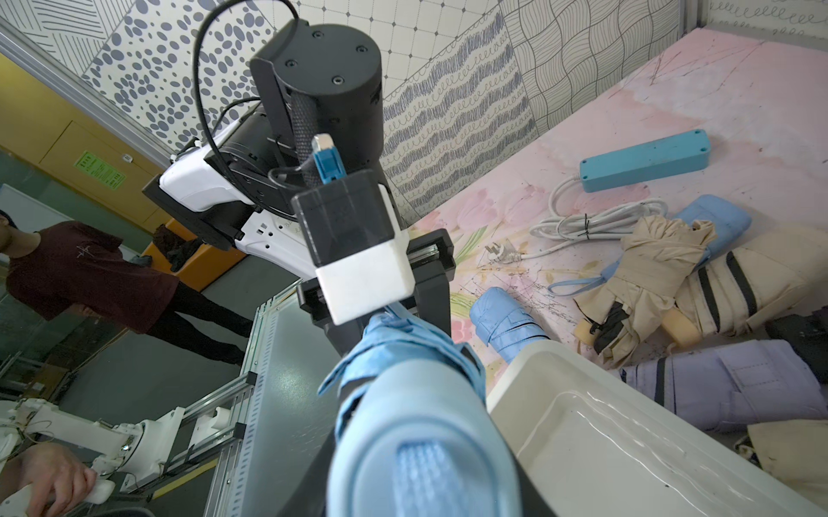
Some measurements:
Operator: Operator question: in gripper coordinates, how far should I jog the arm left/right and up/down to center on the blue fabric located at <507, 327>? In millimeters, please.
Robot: Move the gripper 140 millimeters to the right and 192 millimeters down.
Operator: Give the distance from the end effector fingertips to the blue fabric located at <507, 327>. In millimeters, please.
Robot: roughly 362 millimeters
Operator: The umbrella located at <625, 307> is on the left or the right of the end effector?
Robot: Going by the photo, right.
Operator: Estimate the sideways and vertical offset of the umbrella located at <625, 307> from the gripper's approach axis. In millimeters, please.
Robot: To center the umbrella located at <625, 307> on the tool axis, the gripper moves 241 millimeters to the right and 110 millimeters down.
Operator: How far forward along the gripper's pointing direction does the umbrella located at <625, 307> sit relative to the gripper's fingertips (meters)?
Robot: 0.206 meters ahead.
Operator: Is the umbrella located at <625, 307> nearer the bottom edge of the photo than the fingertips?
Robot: No.
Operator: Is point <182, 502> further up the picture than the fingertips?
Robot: No.
